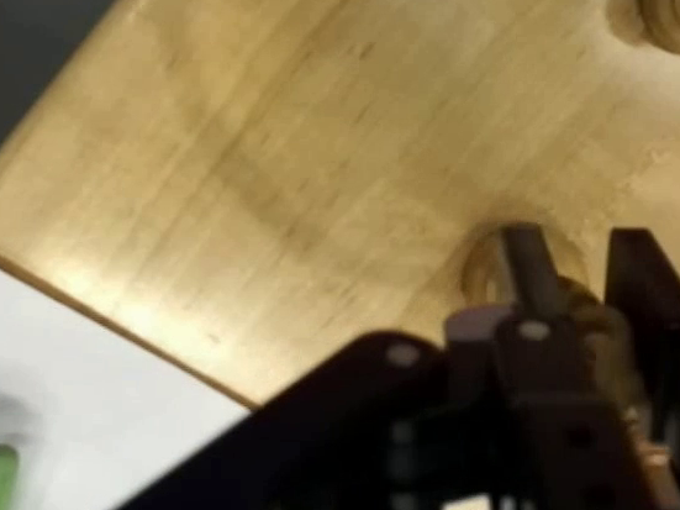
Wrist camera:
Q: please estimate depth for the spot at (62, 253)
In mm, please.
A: ~228 millimeters
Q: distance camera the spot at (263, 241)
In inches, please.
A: ~8.9 inches
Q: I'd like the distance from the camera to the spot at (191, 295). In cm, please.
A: ~23.0 centimeters
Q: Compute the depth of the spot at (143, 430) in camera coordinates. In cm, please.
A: ~23.6 centimeters
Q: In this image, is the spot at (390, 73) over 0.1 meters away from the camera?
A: Yes
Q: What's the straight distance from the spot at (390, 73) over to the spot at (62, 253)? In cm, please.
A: ~9.1 centimeters
